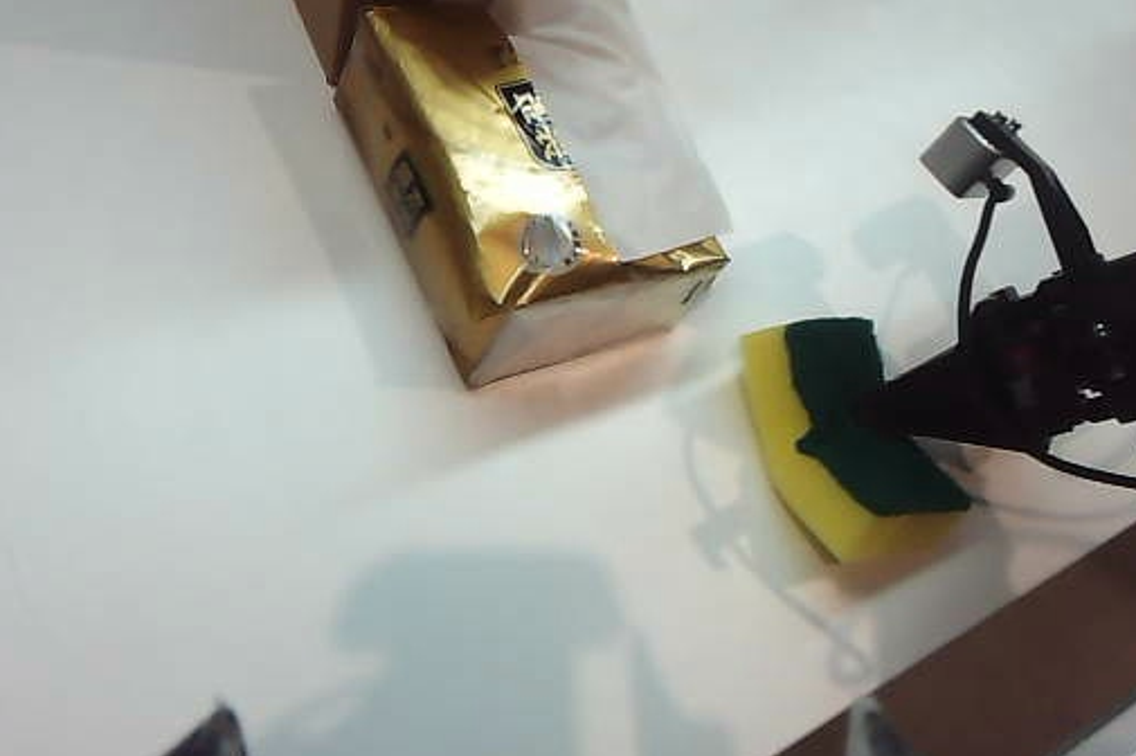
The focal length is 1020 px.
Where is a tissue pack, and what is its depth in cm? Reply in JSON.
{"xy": [523, 275], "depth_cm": 34.7}
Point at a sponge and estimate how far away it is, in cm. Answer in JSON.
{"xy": [862, 489], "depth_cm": 41.8}
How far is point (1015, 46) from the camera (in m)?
0.636
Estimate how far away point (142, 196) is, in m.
0.367
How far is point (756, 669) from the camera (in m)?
0.377
